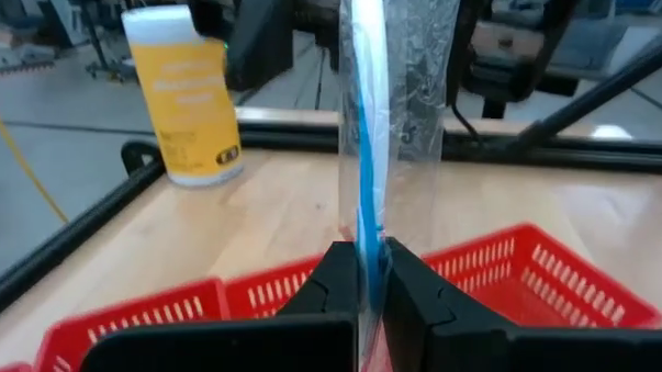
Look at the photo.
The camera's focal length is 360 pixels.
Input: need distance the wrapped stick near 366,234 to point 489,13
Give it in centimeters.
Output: 12.7 centimeters
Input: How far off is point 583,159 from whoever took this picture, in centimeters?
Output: 49.5 centimeters
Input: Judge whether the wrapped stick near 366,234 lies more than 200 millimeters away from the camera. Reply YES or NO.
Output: NO
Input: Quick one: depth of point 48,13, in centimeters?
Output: 446.0 centimeters
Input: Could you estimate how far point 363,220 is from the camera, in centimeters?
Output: 9.3 centimeters
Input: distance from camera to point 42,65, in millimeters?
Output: 4500 millimeters
